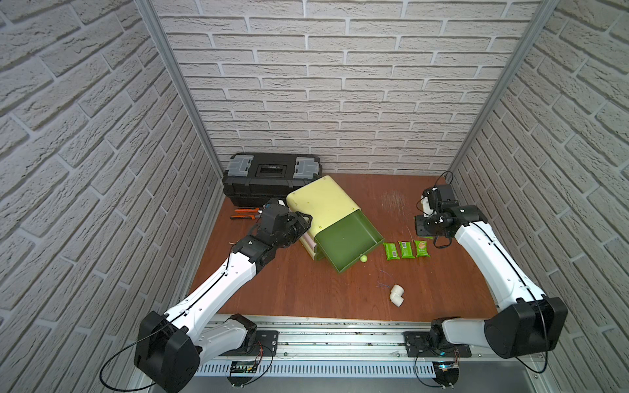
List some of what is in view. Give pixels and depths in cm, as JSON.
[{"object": "white plastic pipe elbow", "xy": [397, 292], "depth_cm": 83.6}, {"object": "black plastic toolbox", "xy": [249, 179], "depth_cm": 97.2}]
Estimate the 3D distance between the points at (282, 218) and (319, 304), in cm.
41.0
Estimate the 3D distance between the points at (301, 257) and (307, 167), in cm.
37.4
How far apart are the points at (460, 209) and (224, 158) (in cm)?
105.4
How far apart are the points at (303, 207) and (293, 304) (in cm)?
34.6
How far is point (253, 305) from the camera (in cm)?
83.7
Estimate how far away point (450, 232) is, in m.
0.573
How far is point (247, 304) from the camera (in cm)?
83.5
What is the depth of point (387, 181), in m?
1.230
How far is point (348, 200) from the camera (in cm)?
84.9
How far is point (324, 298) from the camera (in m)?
0.851
